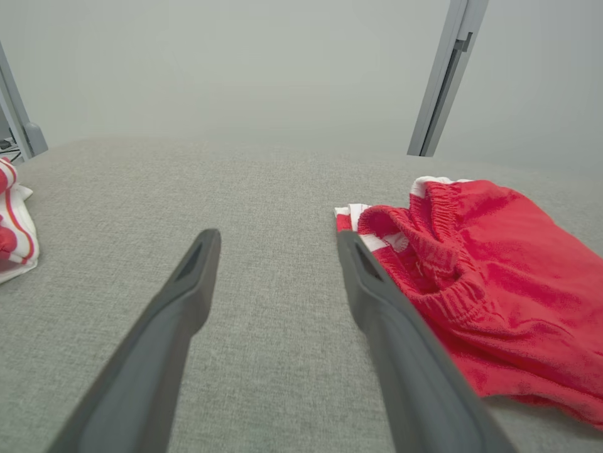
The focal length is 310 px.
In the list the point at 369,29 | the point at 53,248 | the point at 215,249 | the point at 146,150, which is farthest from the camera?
the point at 369,29

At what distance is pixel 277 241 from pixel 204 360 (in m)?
0.104

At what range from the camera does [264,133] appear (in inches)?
28.06

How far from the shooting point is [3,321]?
17.9 centimetres

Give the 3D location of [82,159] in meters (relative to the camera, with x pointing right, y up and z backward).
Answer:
(-0.268, 0.082, -0.360)

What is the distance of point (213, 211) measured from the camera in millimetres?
274

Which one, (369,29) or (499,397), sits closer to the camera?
(499,397)

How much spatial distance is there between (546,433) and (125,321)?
0.238m

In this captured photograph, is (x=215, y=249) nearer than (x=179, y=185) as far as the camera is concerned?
Yes

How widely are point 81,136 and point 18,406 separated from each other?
0.811m

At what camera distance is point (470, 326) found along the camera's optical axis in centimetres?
15.2

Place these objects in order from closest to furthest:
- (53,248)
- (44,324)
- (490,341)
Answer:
1. (490,341)
2. (44,324)
3. (53,248)

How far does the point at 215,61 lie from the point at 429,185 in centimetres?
58.5

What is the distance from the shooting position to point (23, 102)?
2.342ft

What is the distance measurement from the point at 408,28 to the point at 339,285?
22.81 inches

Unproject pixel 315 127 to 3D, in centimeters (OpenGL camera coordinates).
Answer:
(3.3, 22.6, -69.5)

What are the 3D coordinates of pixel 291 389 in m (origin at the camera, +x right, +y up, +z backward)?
(-0.005, -0.086, -0.164)

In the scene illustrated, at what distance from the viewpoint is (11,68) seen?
0.663m

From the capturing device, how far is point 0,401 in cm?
14.8

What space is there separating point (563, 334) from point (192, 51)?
723 millimetres

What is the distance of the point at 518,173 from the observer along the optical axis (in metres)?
0.398

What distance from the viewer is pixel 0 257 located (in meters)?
0.190

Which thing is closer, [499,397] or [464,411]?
[464,411]
